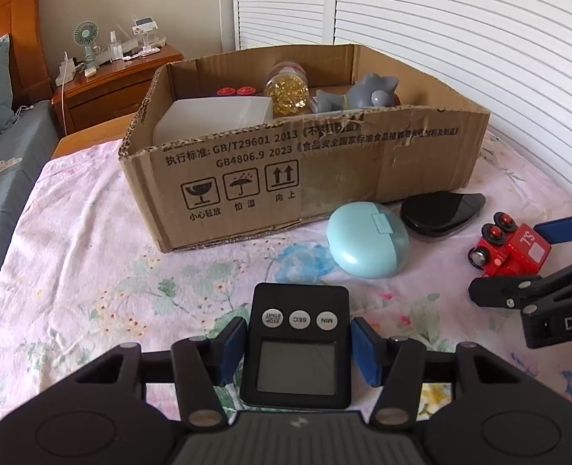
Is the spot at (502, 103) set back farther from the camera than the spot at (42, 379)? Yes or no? Yes
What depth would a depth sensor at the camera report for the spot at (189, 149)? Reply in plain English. From the viewpoint of this photo, the spot at (189, 149) is 15.3 cm away.
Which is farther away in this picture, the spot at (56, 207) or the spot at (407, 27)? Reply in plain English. Of the spot at (56, 207) and the spot at (407, 27), the more distant from the viewpoint is the spot at (407, 27).
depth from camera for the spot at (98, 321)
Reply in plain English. Looking through the camera, the spot at (98, 321) is about 16.4 cm away.
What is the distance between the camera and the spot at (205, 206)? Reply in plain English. From the lens, the spot at (205, 206) is about 18.1 cm away.
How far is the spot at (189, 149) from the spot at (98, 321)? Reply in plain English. Measured point to point, the spot at (189, 149) and the spot at (98, 321) are 11.6 cm apart.
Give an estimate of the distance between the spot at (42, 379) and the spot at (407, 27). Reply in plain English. The direct distance between the spot at (42, 379) and the spot at (407, 27) works out to 72.1 cm.
